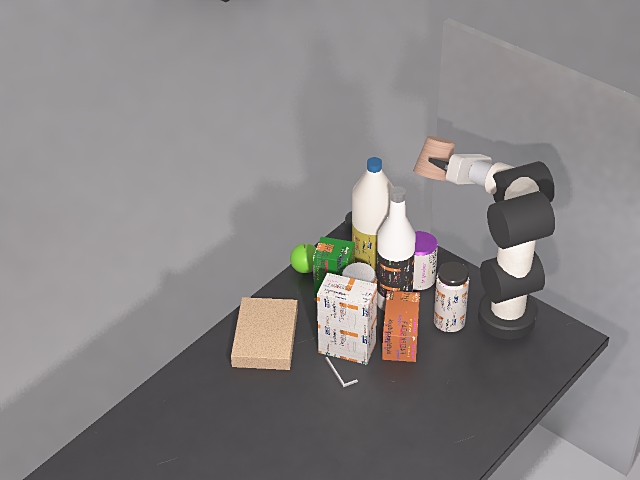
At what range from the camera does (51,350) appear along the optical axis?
3427mm

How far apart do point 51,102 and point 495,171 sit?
2385 millimetres

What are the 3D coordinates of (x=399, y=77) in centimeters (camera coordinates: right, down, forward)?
(30.0, -61.3, 441.8)

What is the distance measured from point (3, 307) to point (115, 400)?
53.6 cm

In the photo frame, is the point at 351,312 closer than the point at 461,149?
Yes

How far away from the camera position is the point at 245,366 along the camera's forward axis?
2.336m

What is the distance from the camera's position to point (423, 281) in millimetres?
2469

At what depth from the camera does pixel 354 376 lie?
2317mm

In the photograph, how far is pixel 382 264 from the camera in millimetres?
2364

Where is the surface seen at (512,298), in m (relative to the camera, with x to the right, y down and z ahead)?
(0.381, 0.116, 2.318)

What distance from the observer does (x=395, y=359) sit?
234.3 cm

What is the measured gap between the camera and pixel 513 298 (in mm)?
2322

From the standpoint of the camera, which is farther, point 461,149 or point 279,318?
point 461,149

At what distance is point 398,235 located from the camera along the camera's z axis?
2308 mm

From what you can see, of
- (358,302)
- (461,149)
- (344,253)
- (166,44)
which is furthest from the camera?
(166,44)

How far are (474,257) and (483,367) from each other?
0.706 meters

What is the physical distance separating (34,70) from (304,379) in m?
2.597
